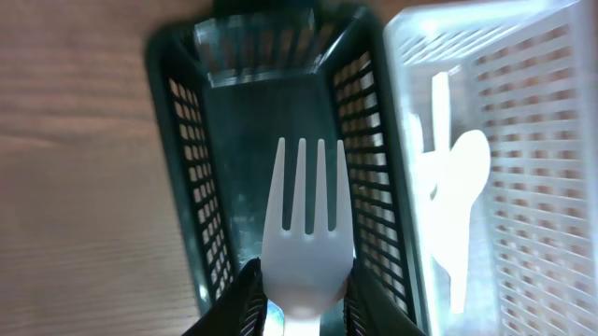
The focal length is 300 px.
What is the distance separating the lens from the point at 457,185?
265 mm

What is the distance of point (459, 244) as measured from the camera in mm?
281

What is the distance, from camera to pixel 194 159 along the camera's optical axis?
182 millimetres

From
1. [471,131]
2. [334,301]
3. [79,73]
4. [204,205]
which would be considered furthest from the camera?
[471,131]

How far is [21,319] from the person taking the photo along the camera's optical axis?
22.4cm

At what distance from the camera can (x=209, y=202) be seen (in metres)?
0.20

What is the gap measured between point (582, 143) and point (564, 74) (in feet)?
0.15

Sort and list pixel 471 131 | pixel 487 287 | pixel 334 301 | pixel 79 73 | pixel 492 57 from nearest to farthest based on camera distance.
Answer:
pixel 334 301 → pixel 79 73 → pixel 492 57 → pixel 471 131 → pixel 487 287

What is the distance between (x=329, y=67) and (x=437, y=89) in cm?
10.4

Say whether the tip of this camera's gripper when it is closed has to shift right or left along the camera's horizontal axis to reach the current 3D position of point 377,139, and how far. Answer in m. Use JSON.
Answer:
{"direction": "right", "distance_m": 0.048}

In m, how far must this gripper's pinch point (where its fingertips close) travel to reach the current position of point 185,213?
0.09

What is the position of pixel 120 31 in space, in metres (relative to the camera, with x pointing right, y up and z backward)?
(-0.134, 0.101, -0.221)

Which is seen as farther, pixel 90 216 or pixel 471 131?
pixel 471 131

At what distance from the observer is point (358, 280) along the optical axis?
7.7 cm

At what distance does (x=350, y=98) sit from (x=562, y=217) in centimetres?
17.8

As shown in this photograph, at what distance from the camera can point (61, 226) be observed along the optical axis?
0.734 feet

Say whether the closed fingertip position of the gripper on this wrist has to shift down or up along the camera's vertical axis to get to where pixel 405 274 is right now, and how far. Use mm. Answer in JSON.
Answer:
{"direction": "down", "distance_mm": 33}

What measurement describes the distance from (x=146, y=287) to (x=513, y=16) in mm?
327

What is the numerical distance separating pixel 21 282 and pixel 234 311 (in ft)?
0.84

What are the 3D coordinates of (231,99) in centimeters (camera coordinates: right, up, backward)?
(-5.4, 5.3, -23.3)

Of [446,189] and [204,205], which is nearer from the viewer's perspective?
[204,205]

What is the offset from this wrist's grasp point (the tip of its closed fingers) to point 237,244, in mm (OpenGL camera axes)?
(-50, -26, -145)

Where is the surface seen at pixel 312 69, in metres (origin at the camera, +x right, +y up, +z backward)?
(0.009, 0.078, -0.239)

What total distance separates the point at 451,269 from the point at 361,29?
0.757ft

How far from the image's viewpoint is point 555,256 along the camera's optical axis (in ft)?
0.76

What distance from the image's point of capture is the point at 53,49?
0.21 m

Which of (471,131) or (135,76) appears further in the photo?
(471,131)
